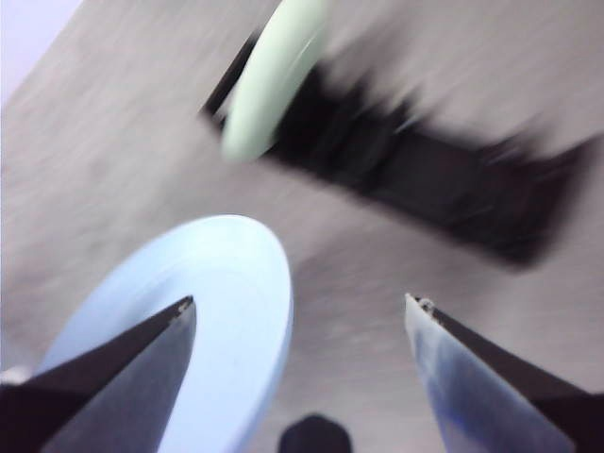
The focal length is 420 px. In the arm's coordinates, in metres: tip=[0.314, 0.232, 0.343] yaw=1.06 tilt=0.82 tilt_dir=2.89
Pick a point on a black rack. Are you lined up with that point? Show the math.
Black rack: at (444, 180)
Spot straight below the gripper: (392, 381)
Gap right in the image ~ 0.073 m
Gap up in the image ~ 0.209 m
Image right, in the arm's axes = (cos(yaw), sin(yaw)) = (cos(1.06), sin(1.06)) = (0.489, 0.872)
Image up, in the arm's axes = (-sin(yaw), cos(yaw)) = (-0.872, 0.489)
Move = gap right * image right + gap up * image up = 0.073 * (0.489, 0.872) + 0.209 * (-0.872, 0.489) = (-0.147, 0.166) m
New position = tip + move = (0.314, 0.232) + (-0.147, 0.166) = (0.167, 0.398) m
Distance to move = sqrt((-0.147)**2 + 0.166**2) = 0.222 m
Lined up (within 0.02 m)? 0.222 >= 0.02, so no
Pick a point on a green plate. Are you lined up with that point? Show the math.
Green plate: at (275, 79)
Spot straight below the gripper: (392, 381)
Gap right in the image ~ -0.079 m
Gap up in the image ~ 0.257 m
Image right, in the arm's axes = (cos(yaw), sin(yaw)) = (cos(1.06), sin(1.06)) = (0.489, 0.872)
Image up, in the arm's axes = (-sin(yaw), cos(yaw)) = (-0.872, 0.489)
Move = gap right * image right + gap up * image up = -0.079 * (0.489, 0.872) + 0.257 * (-0.872, 0.489) = (-0.263, 0.057) m
New position = tip + move = (0.314, 0.232) + (-0.263, 0.057) = (0.051, 0.289) m
Distance to move = sqrt((-0.263)**2 + 0.057**2) = 0.269 m
Lined up (within 0.02 m)? 0.269 >= 0.02, so no
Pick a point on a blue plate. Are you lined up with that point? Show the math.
Blue plate: at (227, 302)
Spot straight below the gripper: (392, 381)
Gap right in the image ~ -0.096 m
Gap up in the image ~ 0.040 m
Image right, in the arm's axes = (cos(yaw), sin(yaw)) = (cos(1.06), sin(1.06)) = (0.489, 0.872)
Image up, in the arm's axes = (-sin(yaw), cos(yaw)) = (-0.872, 0.489)
Move = gap right * image right + gap up * image up = -0.096 * (0.489, 0.872) + 0.040 * (-0.872, 0.489) = (-0.082, -0.064) m
New position = tip + move = (0.314, 0.232) + (-0.082, -0.064) = (0.232, 0.168) m
Distance to move = sqrt((-0.082)**2 + (-0.064)**2) = 0.104 m
Lined up (within 0.02 m)? 0.104 >= 0.02, so no
